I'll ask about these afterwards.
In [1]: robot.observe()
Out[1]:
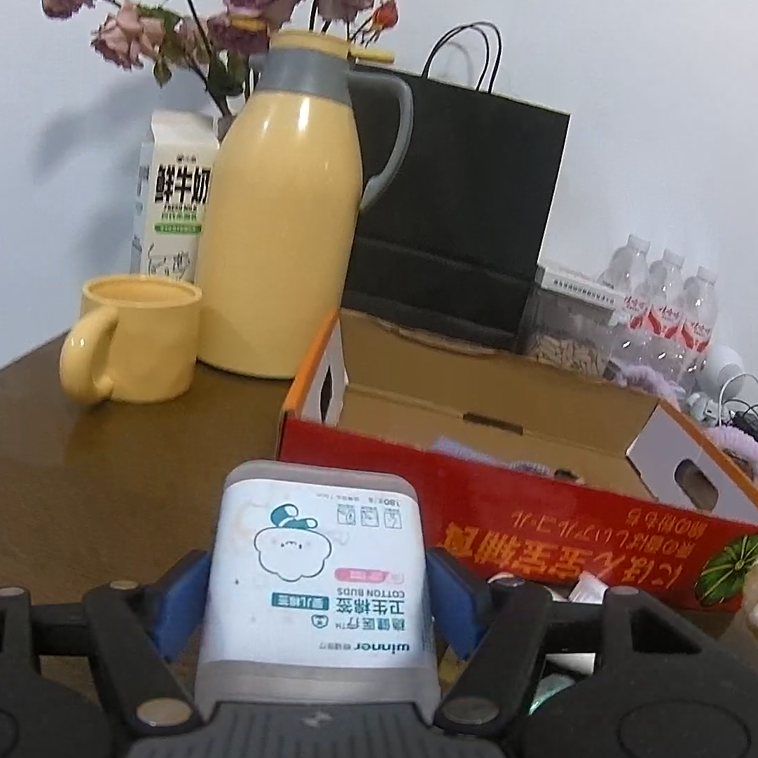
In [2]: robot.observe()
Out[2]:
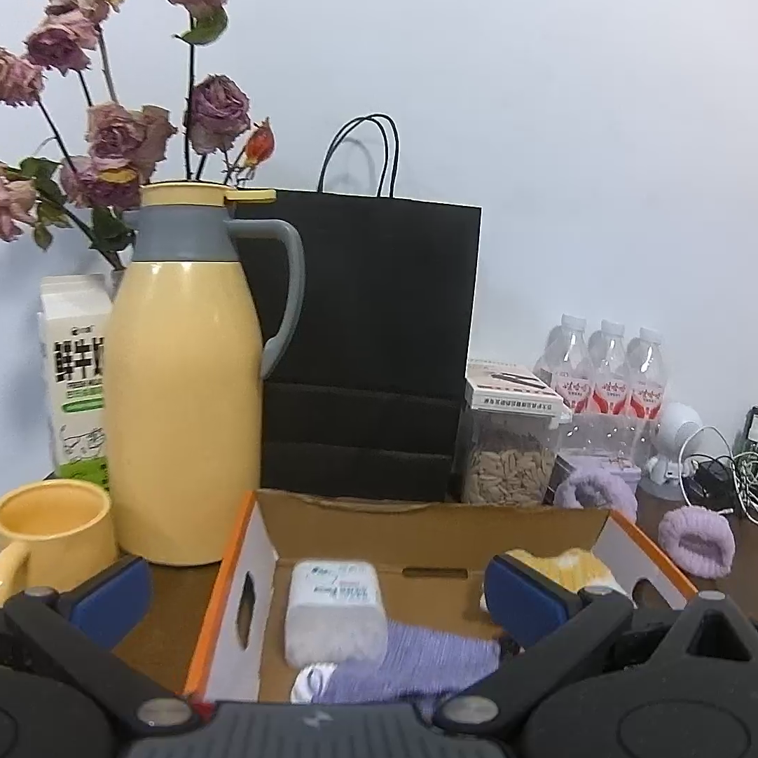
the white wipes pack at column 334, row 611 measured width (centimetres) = 6.4
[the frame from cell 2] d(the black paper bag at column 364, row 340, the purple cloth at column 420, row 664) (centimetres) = 32.0
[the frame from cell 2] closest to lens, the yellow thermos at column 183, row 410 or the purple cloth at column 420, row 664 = purple cloth
